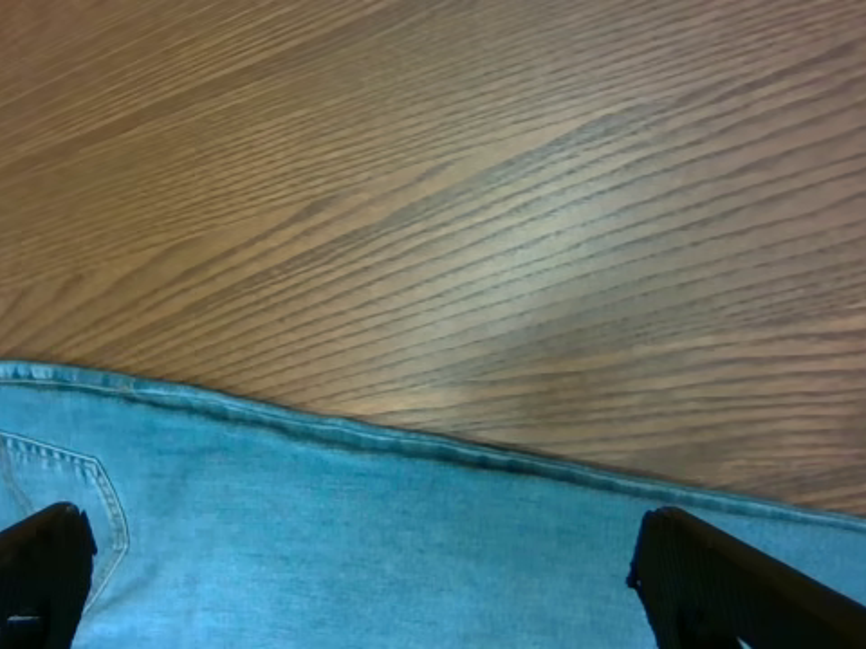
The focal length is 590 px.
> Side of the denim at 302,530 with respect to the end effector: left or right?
left
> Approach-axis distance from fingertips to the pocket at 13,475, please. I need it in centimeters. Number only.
24.2
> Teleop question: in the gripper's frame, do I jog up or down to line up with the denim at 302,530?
down
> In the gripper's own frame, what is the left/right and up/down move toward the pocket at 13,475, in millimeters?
left: 239, down: 187
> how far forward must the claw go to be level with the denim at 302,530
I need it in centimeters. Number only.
19.4
